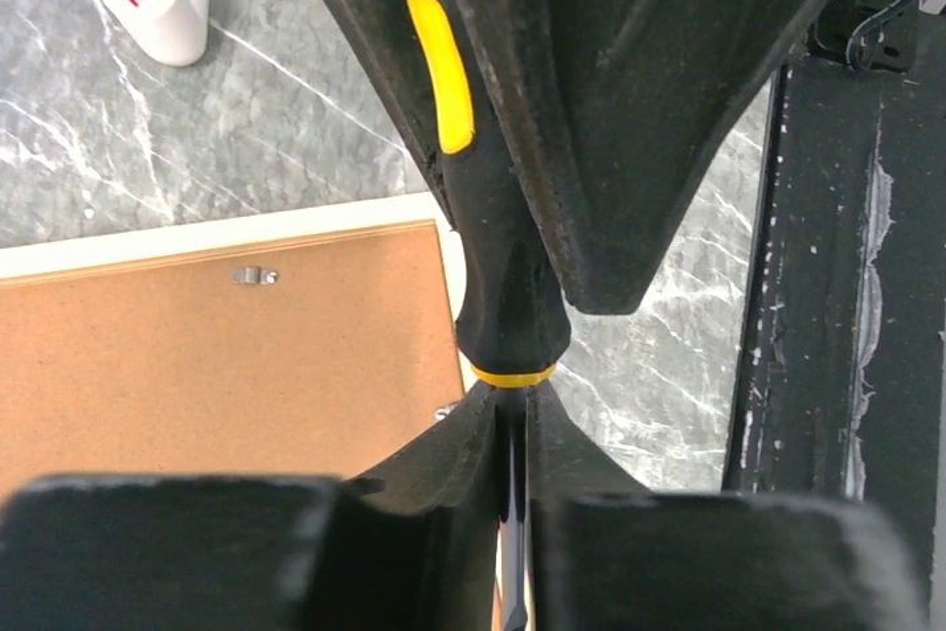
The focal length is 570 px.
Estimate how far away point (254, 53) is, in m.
0.32
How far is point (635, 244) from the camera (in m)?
0.07
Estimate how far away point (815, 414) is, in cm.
32.4
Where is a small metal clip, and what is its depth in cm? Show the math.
Position in the image: (253, 274)
Edge pixels: (233, 275), (278, 275)
Size in pixels = 278 - 233 = 45 px
Physical size ≈ 2.2 cm
Distance from the camera = focal length · physical size / size in pixels = 570 · 2.2 / 45 = 27.9 cm
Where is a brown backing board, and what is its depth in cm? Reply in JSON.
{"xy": [163, 369], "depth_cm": 28.1}
